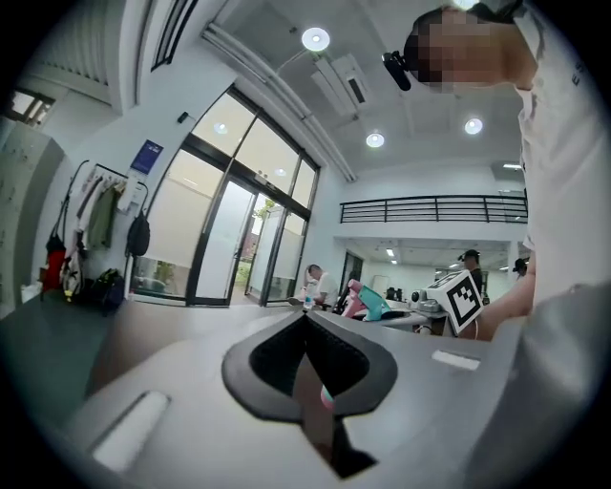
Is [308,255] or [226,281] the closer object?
[226,281]

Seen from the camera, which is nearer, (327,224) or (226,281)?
(226,281)

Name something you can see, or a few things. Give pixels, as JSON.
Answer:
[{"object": "bottle", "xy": [374, 301]}]

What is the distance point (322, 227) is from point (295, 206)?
106.7 centimetres

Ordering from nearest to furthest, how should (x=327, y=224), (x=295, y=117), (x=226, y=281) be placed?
(x=226, y=281)
(x=295, y=117)
(x=327, y=224)

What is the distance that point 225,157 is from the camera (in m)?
2.194

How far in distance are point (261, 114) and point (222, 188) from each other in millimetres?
2119

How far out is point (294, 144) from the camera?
3.558 m

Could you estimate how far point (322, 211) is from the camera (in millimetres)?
4188

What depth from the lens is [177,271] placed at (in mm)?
1777

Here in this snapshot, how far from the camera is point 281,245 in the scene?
3432 millimetres

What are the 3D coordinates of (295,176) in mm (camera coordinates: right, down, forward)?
(-269, -1745, 3658)

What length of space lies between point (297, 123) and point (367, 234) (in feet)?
12.023

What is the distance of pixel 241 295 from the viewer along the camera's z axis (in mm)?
3169

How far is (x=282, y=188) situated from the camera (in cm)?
337.4

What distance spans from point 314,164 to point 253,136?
224.1 centimetres

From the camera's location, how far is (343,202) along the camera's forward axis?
5.054 m

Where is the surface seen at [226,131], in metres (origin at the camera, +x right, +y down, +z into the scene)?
(-1.501, -2.102, 2.153)
